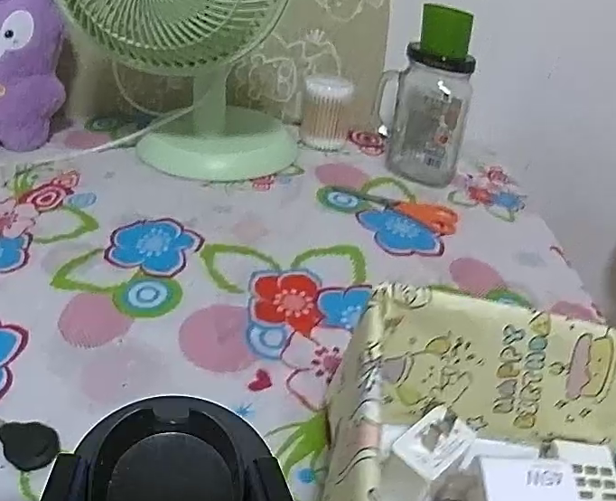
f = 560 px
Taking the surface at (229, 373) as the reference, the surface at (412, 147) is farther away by 242 millimeters.
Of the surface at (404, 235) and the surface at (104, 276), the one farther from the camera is the surface at (404, 235).
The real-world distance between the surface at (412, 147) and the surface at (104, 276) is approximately 341 millimeters.
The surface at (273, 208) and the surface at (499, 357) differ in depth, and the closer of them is the surface at (499, 357).
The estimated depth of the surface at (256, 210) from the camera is 500 millimeters.
